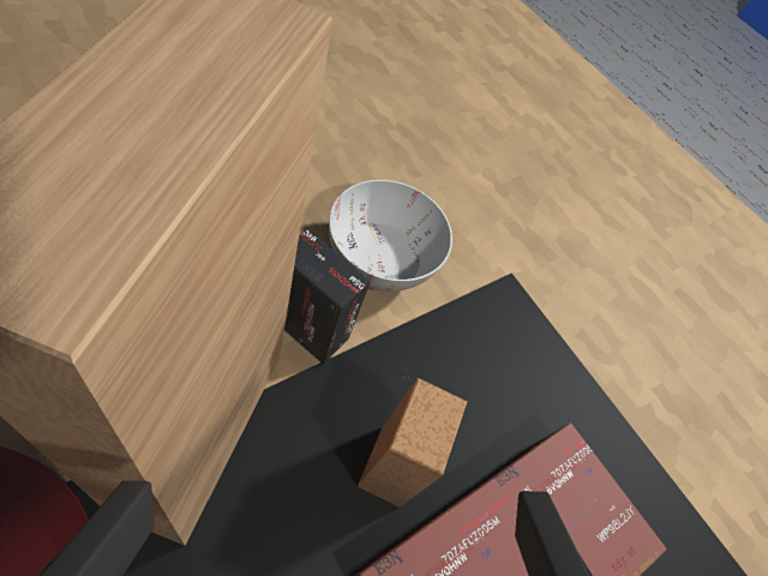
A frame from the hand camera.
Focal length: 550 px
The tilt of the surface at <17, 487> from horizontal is 25°.
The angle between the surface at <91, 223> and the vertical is 90°.
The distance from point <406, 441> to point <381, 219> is 19.4 cm.
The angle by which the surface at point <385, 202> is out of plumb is 22°.
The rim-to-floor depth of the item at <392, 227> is 3.2 cm.
